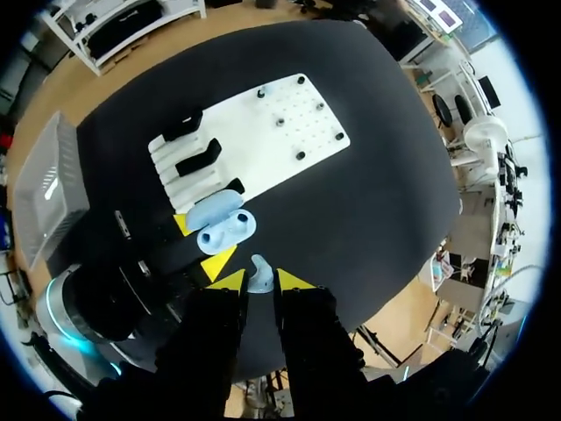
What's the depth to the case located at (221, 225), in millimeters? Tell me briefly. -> Estimated at 142 millimeters.
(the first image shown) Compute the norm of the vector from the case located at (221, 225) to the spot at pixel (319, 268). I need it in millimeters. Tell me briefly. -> It's about 199 millimeters.
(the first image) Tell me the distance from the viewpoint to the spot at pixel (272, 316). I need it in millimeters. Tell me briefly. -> Roughly 265 millimeters from the viewpoint.
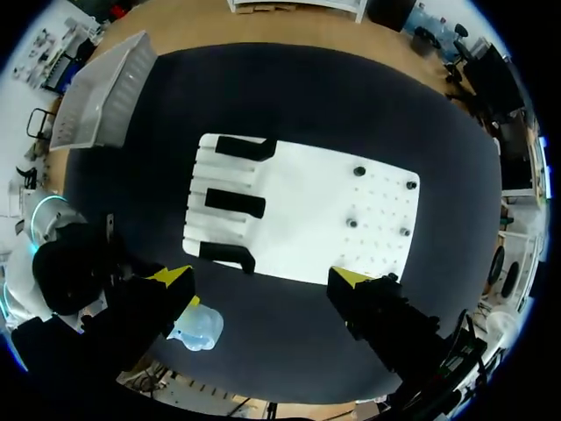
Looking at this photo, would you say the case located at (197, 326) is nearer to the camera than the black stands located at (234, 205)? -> Yes
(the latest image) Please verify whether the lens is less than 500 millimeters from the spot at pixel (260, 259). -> Yes
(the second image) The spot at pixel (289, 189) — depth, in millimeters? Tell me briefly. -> I'd estimate 207 millimeters.
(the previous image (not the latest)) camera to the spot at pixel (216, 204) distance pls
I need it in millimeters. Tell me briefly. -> It's about 132 millimeters away.
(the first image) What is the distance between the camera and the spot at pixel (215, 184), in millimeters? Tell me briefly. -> I'd say 252 millimeters.
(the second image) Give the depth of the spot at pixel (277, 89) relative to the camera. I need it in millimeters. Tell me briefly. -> Roughly 213 millimeters from the viewpoint.
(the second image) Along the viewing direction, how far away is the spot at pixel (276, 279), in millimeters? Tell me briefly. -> I'd say 214 millimeters.
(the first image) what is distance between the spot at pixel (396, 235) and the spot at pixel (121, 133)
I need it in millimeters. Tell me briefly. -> About 551 millimeters, straight-line.
